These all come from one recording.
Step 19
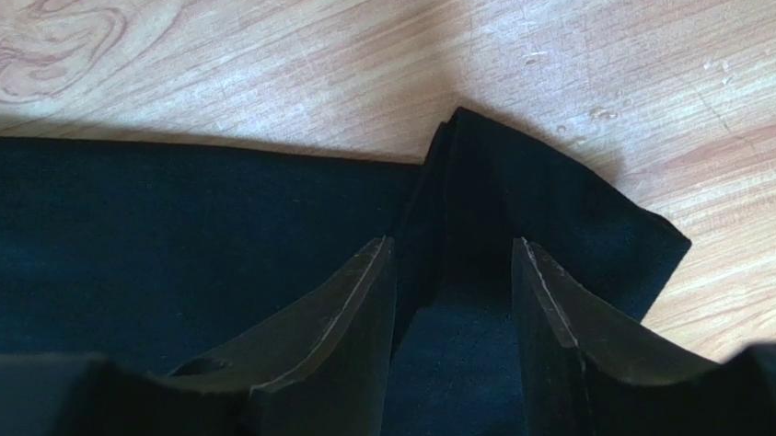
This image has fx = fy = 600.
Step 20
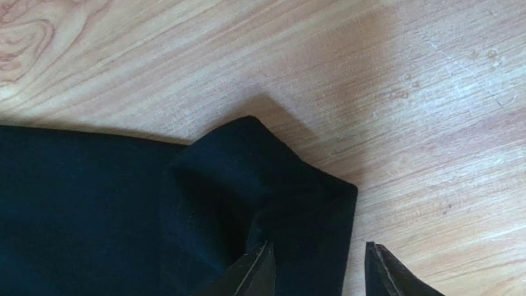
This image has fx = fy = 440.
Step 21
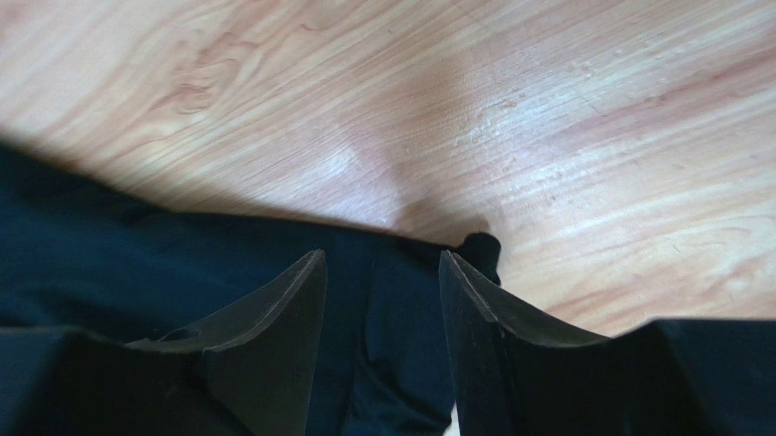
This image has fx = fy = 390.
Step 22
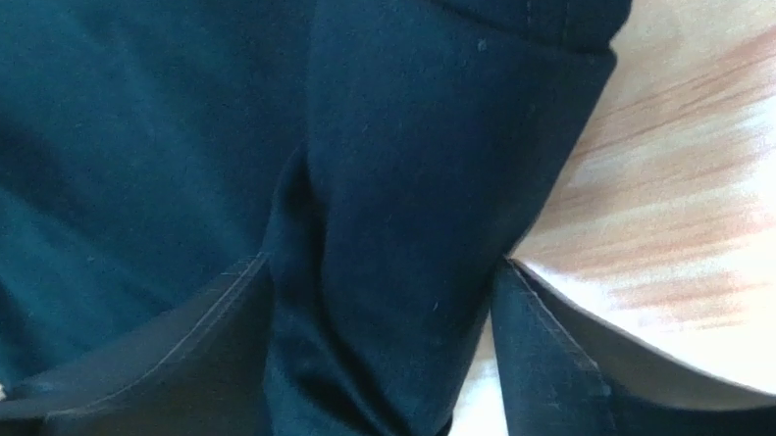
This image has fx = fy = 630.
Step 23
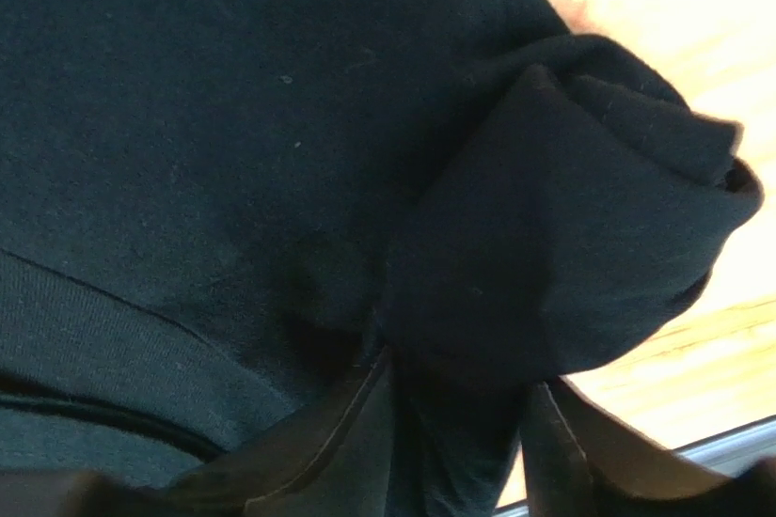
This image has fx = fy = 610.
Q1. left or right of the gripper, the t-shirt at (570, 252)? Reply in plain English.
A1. Right, that's it.

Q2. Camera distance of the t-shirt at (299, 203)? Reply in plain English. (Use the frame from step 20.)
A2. I'd estimate 18.0 centimeters.

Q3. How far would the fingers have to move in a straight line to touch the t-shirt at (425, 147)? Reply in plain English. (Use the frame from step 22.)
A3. The fingertips are 3.6 centimeters from the t-shirt at (425, 147).

